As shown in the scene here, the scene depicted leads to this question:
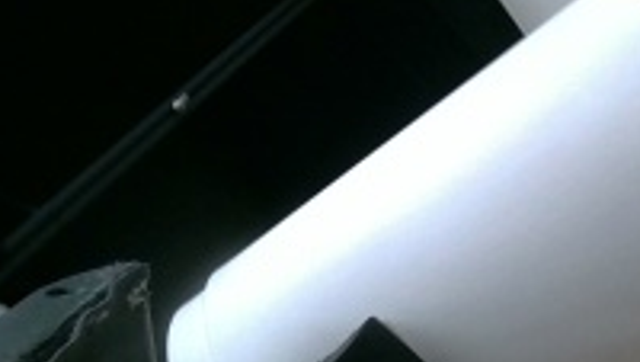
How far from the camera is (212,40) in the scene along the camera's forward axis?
132.0 cm

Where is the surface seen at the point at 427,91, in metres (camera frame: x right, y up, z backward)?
(0.229, 0.187, -1.468)

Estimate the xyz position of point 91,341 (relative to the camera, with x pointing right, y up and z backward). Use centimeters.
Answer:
(-2.3, -1.7, -7.6)

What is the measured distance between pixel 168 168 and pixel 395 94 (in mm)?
484

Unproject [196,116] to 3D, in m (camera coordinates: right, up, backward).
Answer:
(-0.202, 0.106, -1.255)

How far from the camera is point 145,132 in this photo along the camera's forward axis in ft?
3.900

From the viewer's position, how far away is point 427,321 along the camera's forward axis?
11.1 cm

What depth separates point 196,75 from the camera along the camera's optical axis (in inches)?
50.34

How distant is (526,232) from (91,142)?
114.3cm

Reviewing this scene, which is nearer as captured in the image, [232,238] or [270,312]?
[270,312]

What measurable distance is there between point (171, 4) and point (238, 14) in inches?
4.68

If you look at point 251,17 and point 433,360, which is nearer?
point 433,360

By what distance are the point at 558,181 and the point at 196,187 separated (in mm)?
1145

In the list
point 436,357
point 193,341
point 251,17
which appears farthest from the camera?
point 251,17

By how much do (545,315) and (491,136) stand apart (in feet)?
0.103

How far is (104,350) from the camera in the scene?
0.078m

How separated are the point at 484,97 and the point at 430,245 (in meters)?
0.029

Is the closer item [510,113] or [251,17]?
[510,113]

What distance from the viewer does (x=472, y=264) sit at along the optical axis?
109 millimetres

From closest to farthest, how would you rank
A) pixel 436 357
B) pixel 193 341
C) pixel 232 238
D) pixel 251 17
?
1. pixel 436 357
2. pixel 193 341
3. pixel 232 238
4. pixel 251 17

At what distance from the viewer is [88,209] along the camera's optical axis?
1.146 metres

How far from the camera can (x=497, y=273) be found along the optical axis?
0.107 metres

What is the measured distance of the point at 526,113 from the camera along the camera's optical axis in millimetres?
114
